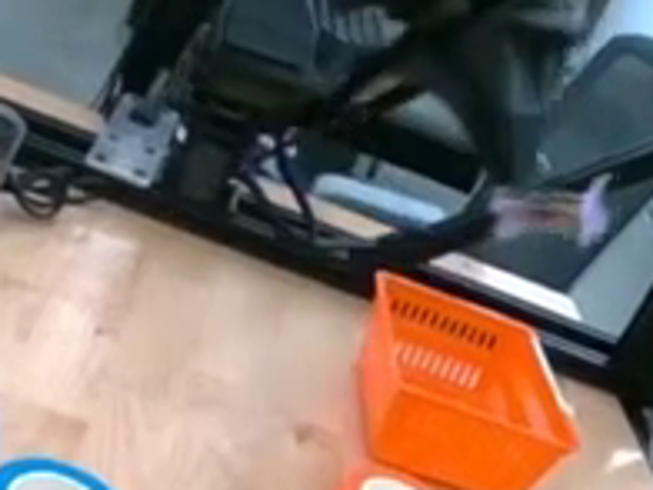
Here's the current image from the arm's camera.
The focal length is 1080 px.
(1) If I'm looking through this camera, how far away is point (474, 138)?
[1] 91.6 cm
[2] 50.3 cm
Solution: [2] 50.3 cm
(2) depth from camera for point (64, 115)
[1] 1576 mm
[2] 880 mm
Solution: [2] 880 mm
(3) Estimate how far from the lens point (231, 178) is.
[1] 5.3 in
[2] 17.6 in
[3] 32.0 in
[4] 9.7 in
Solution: [3] 32.0 in
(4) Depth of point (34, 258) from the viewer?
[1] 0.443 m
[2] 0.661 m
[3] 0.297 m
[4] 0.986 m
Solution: [2] 0.661 m
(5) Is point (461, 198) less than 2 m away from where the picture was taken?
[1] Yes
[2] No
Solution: [1] Yes
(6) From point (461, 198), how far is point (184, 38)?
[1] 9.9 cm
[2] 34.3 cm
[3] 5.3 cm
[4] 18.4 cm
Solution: [2] 34.3 cm
